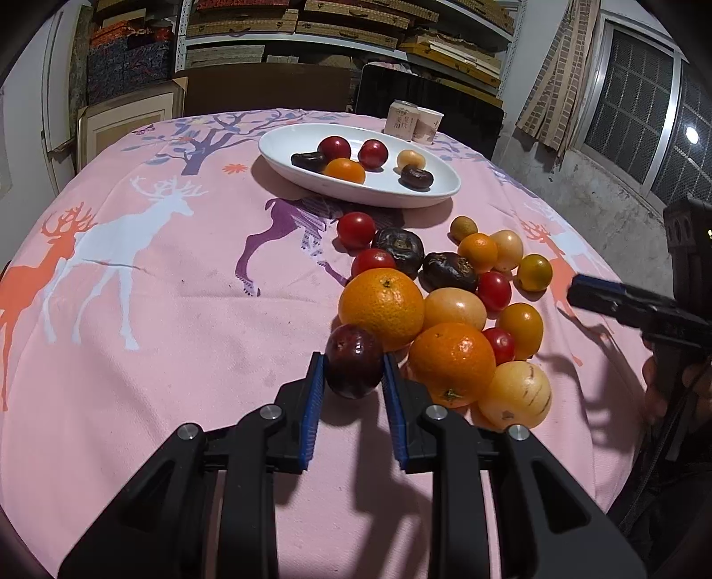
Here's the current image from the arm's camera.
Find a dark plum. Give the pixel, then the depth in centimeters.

(354,365), 10.7 cm

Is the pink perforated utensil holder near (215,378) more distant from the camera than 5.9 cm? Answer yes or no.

Not found.

